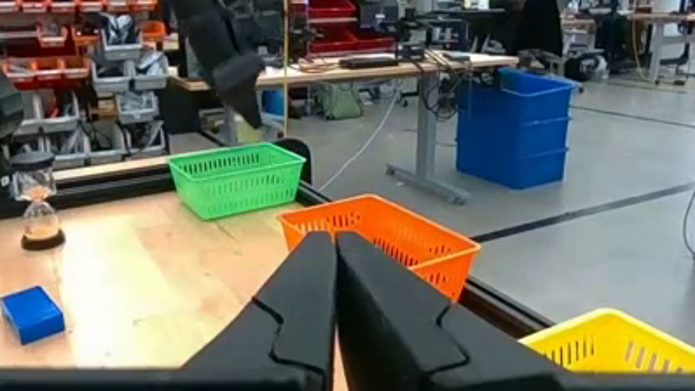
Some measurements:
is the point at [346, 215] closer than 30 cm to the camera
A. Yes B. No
B
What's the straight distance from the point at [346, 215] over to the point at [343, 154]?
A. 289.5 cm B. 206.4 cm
A
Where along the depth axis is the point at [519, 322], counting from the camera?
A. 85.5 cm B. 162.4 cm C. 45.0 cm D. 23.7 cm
C
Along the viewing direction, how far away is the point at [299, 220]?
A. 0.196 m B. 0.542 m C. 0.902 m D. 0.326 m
B
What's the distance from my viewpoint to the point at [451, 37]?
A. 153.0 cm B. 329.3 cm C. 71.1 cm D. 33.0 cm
B
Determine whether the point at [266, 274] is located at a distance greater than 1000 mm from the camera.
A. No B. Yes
A
